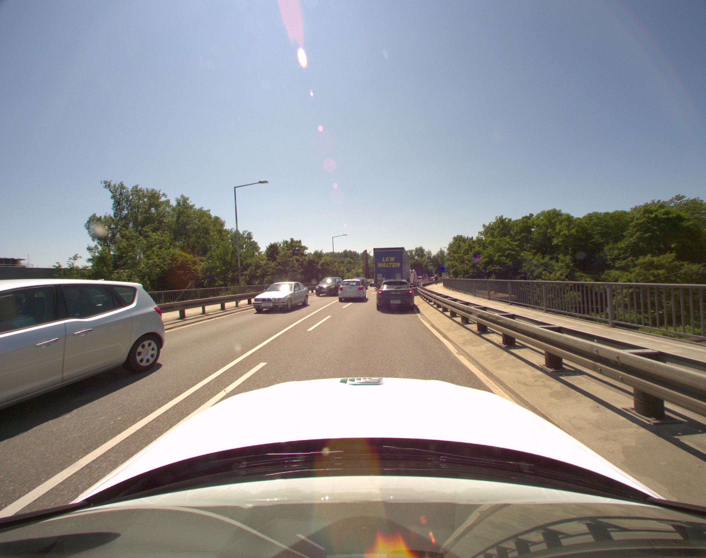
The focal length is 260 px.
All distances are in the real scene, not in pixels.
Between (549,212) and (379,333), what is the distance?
2933 inches

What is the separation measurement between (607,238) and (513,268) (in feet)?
80.9

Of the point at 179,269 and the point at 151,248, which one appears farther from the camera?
the point at 179,269

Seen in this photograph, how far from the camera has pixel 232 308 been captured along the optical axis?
42.4ft

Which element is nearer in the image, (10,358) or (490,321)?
(10,358)

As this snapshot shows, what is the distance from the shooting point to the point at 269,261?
45865mm

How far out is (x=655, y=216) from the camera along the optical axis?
167 feet

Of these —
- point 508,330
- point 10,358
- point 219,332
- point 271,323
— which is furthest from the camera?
point 271,323

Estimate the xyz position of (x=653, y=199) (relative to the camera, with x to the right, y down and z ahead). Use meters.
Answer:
(70.64, -18.36, 63.25)

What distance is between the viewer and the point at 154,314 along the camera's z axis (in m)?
4.72

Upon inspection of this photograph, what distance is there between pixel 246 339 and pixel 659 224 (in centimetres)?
7713

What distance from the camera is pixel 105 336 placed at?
380 centimetres

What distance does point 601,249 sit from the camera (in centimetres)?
6258

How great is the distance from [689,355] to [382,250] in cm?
3391

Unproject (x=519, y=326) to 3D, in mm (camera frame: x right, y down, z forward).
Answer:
(2505, 745, 4084)

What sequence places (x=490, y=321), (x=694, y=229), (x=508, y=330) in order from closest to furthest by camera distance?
(x=508, y=330) < (x=490, y=321) < (x=694, y=229)

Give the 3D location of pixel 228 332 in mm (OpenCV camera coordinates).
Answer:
(-3745, 1566, 7665)

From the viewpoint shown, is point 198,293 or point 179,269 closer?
point 198,293

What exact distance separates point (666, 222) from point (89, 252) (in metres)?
98.2

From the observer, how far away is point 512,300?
1050cm

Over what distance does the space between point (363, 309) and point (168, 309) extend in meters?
8.58

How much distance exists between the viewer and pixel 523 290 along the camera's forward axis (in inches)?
377

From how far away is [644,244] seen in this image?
5171 centimetres
